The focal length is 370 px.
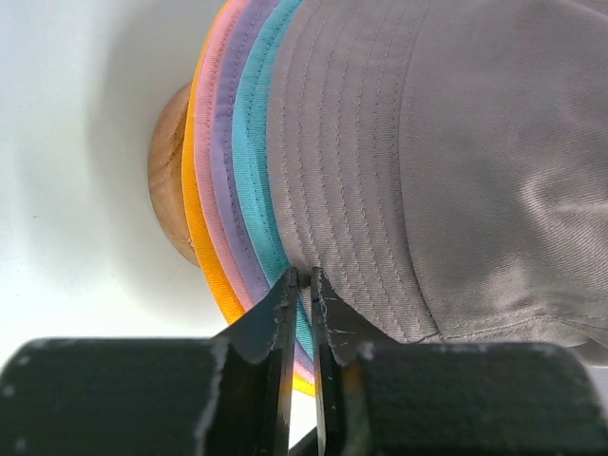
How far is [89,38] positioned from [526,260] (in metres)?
0.231

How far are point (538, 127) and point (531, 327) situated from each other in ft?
0.232

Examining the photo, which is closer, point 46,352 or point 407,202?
point 46,352

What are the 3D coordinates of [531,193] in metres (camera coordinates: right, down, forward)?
(0.070, -0.010, 0.113)

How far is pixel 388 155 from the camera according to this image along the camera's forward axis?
0.450 feet

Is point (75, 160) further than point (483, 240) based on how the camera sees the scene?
Yes

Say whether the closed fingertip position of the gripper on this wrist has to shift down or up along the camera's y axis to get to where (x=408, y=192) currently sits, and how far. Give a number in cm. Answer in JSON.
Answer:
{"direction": "up", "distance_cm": 3.0}

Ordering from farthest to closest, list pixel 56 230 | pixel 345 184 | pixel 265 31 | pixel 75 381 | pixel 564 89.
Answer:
pixel 56 230
pixel 265 31
pixel 345 184
pixel 564 89
pixel 75 381

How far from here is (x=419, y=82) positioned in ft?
0.435

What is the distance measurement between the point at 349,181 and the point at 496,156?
0.166 ft

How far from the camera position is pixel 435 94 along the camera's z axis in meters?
0.129

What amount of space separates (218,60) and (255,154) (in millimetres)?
52

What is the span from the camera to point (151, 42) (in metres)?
0.224

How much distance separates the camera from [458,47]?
129mm

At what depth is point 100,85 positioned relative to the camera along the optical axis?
0.201 metres

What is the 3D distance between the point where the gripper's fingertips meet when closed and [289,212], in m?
0.025

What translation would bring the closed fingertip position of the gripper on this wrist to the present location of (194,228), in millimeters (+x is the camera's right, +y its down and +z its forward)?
(-44, -17, 3)

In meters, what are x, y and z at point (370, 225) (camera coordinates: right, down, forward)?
(0.024, -0.001, 0.138)

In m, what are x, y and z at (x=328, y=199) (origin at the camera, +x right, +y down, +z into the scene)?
(0.009, -0.011, 0.141)

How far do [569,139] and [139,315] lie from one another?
23.4 cm

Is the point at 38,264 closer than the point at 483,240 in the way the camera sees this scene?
No

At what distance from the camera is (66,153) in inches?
7.49

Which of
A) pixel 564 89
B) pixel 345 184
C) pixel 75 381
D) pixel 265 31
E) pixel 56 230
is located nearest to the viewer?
pixel 75 381

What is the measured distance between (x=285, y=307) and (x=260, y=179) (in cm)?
6.4

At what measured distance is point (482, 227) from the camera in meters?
0.122

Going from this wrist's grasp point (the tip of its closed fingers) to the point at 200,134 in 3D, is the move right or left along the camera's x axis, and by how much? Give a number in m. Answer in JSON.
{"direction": "left", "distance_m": 0.042}

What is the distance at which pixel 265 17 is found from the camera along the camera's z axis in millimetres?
169
